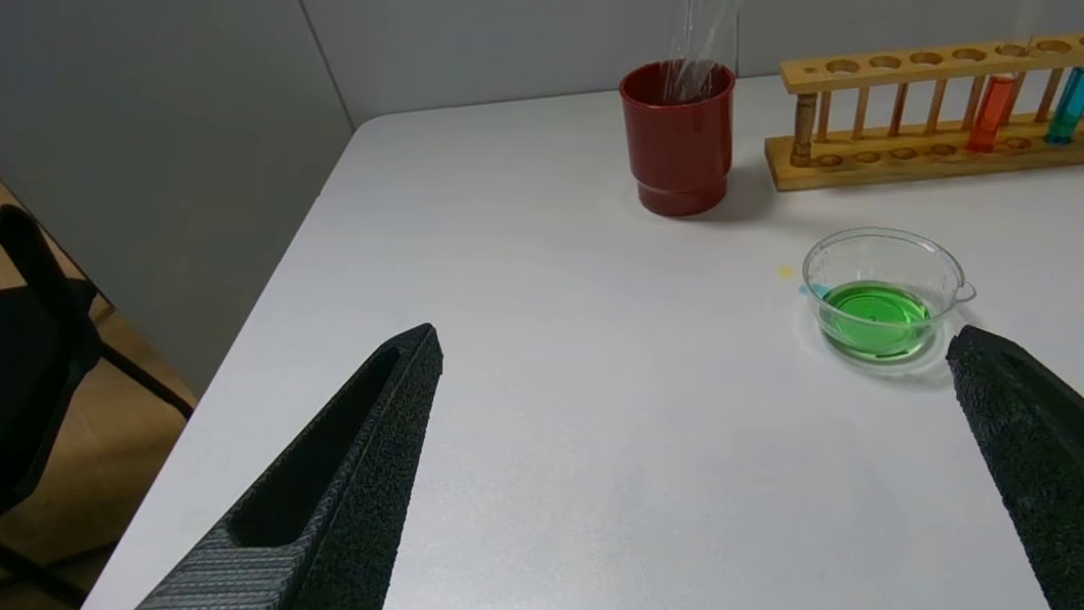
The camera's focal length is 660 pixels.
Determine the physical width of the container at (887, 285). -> 88 mm
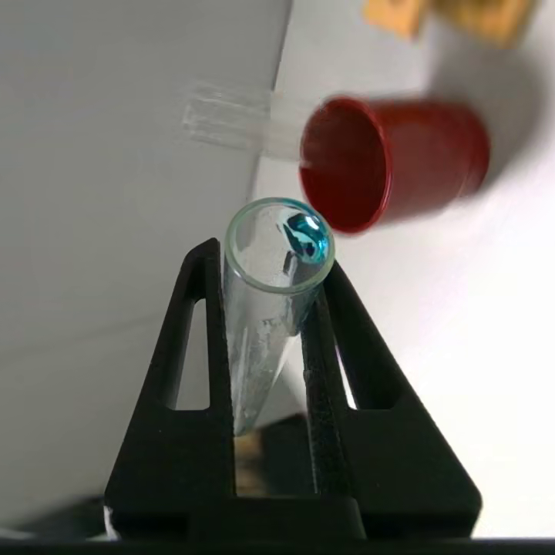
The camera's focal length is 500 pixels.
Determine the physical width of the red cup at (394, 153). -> 68 mm
